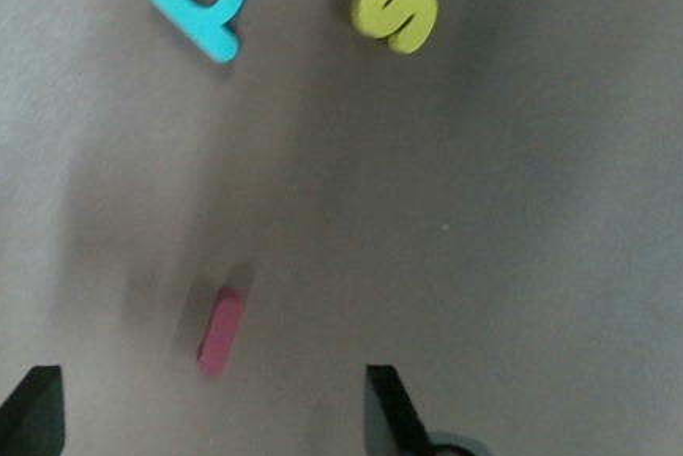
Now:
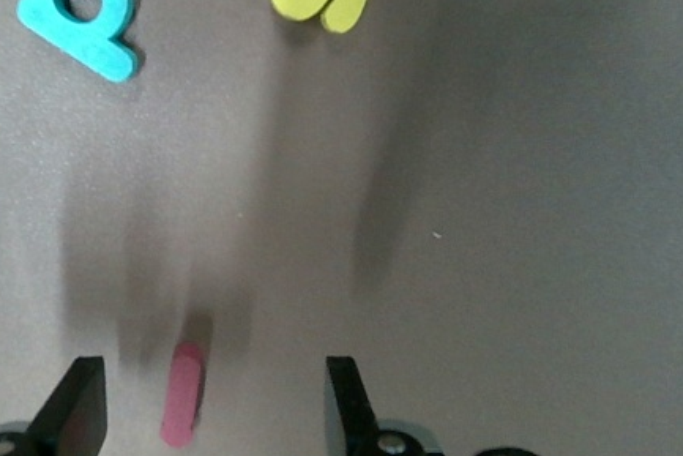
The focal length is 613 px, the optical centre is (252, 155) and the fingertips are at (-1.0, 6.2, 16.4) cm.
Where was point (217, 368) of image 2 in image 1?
[250, 314]
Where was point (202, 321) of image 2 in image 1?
[247, 270]
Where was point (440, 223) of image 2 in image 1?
[450, 217]
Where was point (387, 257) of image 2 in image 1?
[403, 240]
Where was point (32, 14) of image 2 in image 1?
out of view
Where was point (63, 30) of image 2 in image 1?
[184, 11]
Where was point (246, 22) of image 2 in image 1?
[329, 32]
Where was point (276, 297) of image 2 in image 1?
[308, 260]
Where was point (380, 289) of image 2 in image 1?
[393, 265]
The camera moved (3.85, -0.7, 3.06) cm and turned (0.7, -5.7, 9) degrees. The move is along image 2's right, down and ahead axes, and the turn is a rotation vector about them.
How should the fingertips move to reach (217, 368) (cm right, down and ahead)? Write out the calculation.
In image 1: (250, 314)
Lens distortion: small
Corrected for the turn = (250, 314) rotated by (-0.7, 5.7, -9) degrees = (337, 317)
Shift in x = 337 - 217 = 120 px
Pixels from centre = 337 - 252 = 85 px
Depth = (focal length * move right - pixels from centre * move ahead) / shift = (613 * 3.85 - 85 * 3.06) / 120 = (2360.05 - 260.1) / 120 = 2099.95 / 120 = 17.5 cm
Right of the camera = (x - centre x) * depth / focal length = (217 - 252) * 17.5 / 613 = -1.0 cm
Down from the camera = (y - centre y) * depth / focal length = (368 - 155) * 17.5 / 613 = 6.1 cm
Offset = (right, down, depth) - fingertips = (-1.0, 6.1, 17.5) - (-1.0, 6.2, 16.4) = (0.0, -0.1, 1.1) cm
Is that point where the fingertips would close? maybe
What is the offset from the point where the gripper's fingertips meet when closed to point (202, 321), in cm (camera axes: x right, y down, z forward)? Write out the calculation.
In image 1: (247, 270)
Lens distortion: small
Corrected for the turn = (247, 270) rotated by (-0.7, 5.7, -9) degrees = (327, 273)
Shift in x = 327 - 202 = 125 px
Pixels from centre = 327 - 252 = 75 px
Depth = (focal length * move right - pixels from centre * move ahead) / shift = (613 * 3.85 - 75 * 3.06) / 125 = (2360.05 - 229.5) / 125 = 2130.55 / 125 = 17.0 cm
Right of the camera = (x - centre x) * depth / focal length = (202 - 252) * 17.0 / 613 = -1.4 cm
Down from the camera = (y - centre y) * depth / focal length = (321 - 155) * 17.0 / 613 = 4.6 cm
Offset = (right, down, depth) - fingertips = (-1.4, 4.6, 17.0) - (-1.0, 6.2, 16.4) = (-0.4, -1.6, 0.6) cm
Is that point where the fingertips would close? maybe
